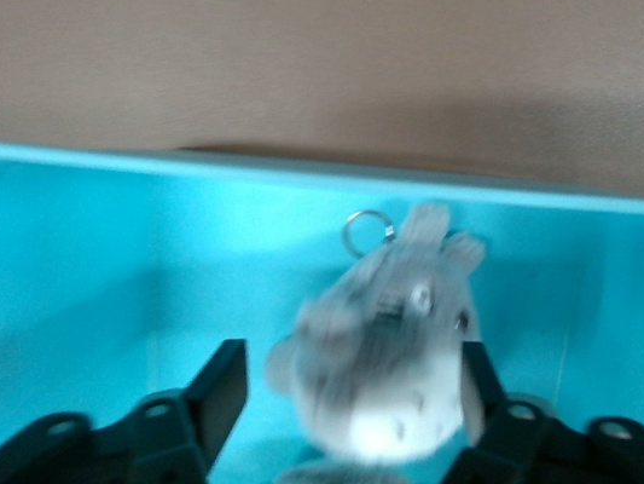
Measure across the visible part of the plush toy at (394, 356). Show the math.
True size ≈ 8.1 cm
Edge pixels: (307, 433), (469, 290)
Apparent size = √((469 − 307)² + (433 − 290)²) = 216 px
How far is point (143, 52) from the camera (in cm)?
22.1
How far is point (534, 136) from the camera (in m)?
0.230
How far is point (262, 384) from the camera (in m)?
0.253
